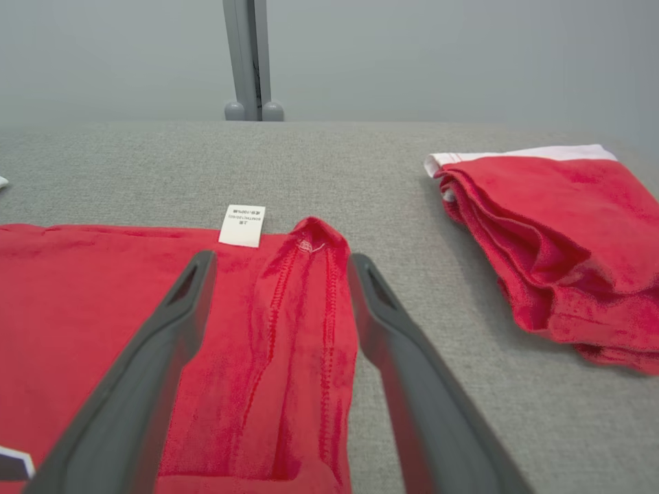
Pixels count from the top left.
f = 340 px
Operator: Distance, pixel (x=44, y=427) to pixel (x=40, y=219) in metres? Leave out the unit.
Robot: 0.153
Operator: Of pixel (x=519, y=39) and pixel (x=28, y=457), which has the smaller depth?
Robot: pixel (x=28, y=457)
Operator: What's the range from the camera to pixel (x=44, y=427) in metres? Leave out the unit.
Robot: 0.131
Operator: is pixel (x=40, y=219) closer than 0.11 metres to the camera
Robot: no
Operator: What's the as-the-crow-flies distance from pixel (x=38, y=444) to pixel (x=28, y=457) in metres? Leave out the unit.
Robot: 0.006
